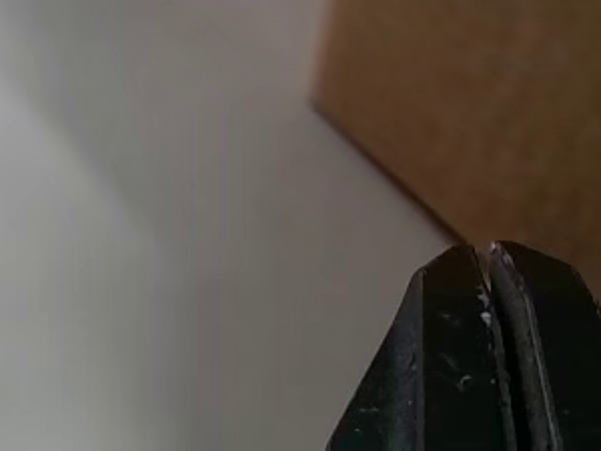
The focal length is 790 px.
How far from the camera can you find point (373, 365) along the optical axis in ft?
0.24

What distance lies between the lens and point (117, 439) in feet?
0.31

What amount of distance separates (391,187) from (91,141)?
42 millimetres

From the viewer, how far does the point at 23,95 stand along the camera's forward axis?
0.11m

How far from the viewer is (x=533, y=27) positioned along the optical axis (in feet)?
0.24

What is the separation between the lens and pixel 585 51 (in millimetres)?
71

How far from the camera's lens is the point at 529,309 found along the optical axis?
70 mm

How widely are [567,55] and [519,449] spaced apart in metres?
0.04

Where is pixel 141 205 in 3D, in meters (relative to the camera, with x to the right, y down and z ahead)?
(-0.021, -0.003, 0.109)

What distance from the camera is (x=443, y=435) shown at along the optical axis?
0.06 metres

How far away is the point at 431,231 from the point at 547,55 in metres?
0.04

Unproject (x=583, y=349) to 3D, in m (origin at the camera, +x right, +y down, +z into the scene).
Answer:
(0.025, 0.011, 0.066)

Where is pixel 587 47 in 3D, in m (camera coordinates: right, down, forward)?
(0.027, -0.017, 0.070)

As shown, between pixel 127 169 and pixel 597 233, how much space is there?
0.205 ft

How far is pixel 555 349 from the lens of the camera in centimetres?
6.6

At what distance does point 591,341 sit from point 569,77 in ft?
0.09

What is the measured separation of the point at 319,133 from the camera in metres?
0.12
